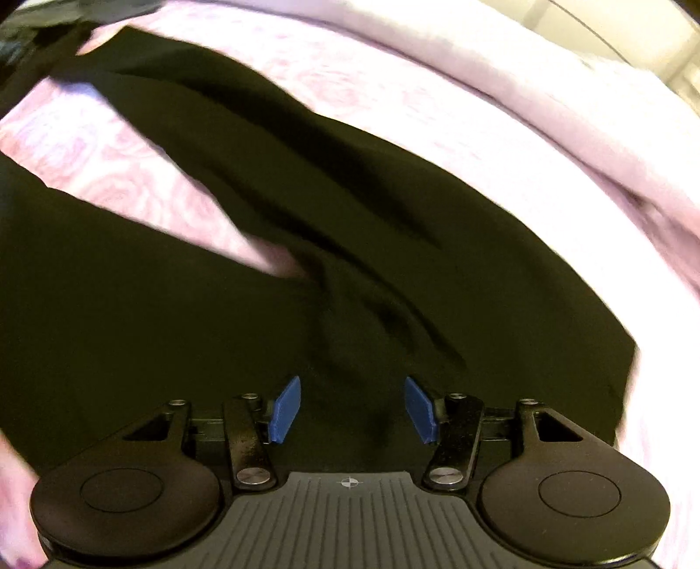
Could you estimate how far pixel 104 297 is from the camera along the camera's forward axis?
0.202 m

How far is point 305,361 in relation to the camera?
8.78 inches

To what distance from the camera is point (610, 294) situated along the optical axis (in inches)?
14.52

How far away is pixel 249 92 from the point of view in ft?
1.062

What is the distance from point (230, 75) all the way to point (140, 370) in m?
0.348

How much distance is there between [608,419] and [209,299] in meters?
0.436

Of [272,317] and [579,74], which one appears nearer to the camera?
[272,317]

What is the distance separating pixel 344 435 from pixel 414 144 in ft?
1.095

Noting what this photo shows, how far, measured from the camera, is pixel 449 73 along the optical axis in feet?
1.515

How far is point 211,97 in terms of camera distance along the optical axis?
1.046 feet

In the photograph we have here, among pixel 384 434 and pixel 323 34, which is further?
pixel 323 34

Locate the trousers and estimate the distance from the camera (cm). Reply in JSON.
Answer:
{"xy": [394, 263], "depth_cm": 27.2}

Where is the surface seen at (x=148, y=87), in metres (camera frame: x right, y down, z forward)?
(-0.253, -0.258, 0.308)

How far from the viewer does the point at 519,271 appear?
30.8 cm

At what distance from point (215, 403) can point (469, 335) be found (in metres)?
0.205

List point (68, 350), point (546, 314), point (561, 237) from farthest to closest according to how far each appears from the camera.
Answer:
point (561, 237) → point (546, 314) → point (68, 350)

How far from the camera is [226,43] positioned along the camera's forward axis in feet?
1.284

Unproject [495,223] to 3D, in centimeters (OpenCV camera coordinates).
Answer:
(15.5, -6.7, 32.6)
